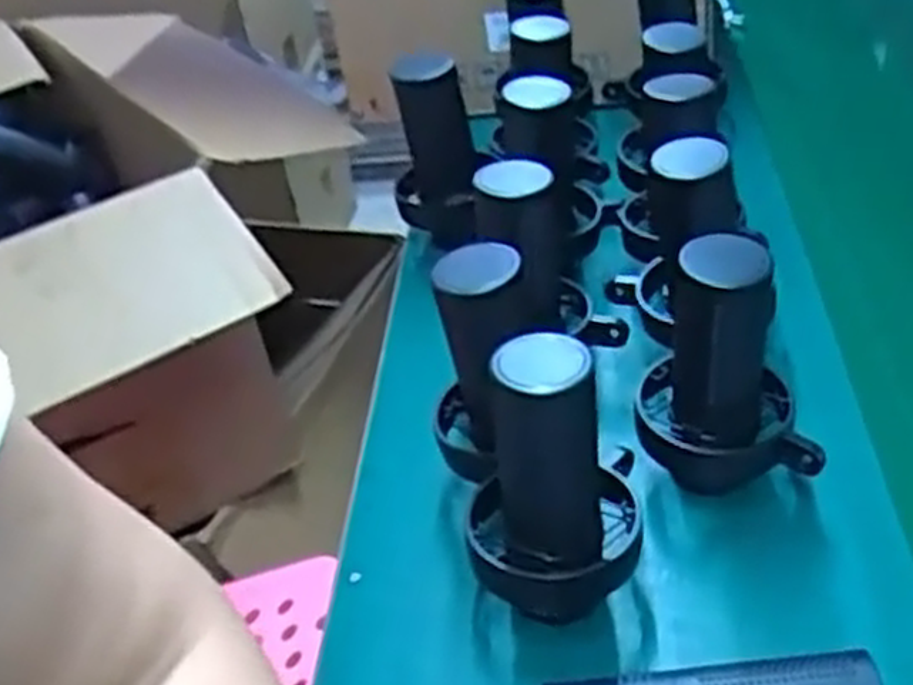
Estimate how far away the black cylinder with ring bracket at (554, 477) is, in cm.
59.7
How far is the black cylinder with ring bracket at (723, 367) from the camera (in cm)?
65.7
